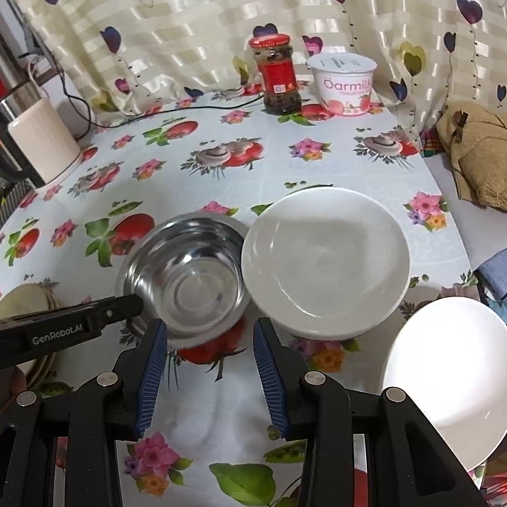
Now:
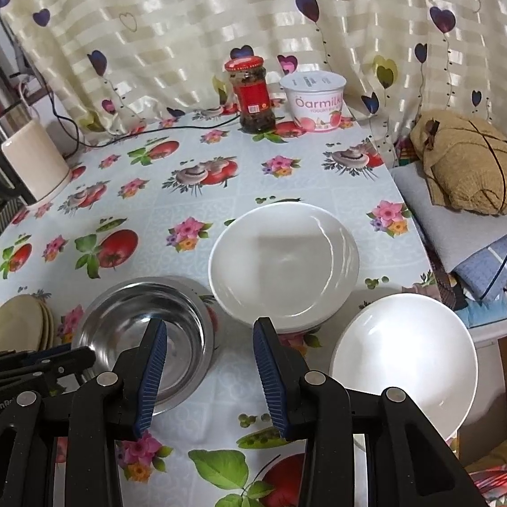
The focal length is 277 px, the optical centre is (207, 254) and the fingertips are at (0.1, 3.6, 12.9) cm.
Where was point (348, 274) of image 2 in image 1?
[397, 272]
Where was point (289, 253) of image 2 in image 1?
[331, 244]
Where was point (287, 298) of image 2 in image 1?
[326, 295]
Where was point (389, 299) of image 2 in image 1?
[439, 303]
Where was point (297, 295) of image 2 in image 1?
[338, 292]
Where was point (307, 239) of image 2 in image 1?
[351, 229]
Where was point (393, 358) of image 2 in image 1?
[442, 369]
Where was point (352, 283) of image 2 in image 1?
[402, 283]
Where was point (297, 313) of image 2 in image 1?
[336, 313]
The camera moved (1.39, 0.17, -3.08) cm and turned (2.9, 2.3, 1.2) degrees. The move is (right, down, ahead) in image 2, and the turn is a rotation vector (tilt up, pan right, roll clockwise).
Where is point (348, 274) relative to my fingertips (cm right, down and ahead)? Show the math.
Match in image 1: (397, 272)
Lens distortion: too large to triangulate
Depth ≈ 17.0 cm
Right of the camera ≈ 9.6 cm
Down from the camera ≈ 1.3 cm
From the fingertips = (right, down, depth) − fingertips = (9.6, 1.3, 17.0) − (0.1, 3.6, 12.9) = (9.5, -2.3, 4.1) cm
If I closed now, would that point be between the fingertips? no
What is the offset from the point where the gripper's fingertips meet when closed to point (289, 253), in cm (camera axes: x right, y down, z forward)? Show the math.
Match in image 1: (331, 244)
Lens distortion: too large to triangulate
Depth ≈ 21.9 cm
Right of the camera ≈ 6.8 cm
Down from the camera ≈ -0.1 cm
From the fingertips = (right, down, depth) − fingertips = (6.8, -0.1, 21.9) − (0.1, 3.6, 12.9) = (6.7, -3.7, 9.0) cm
If I closed now, would that point be between the fingertips? no
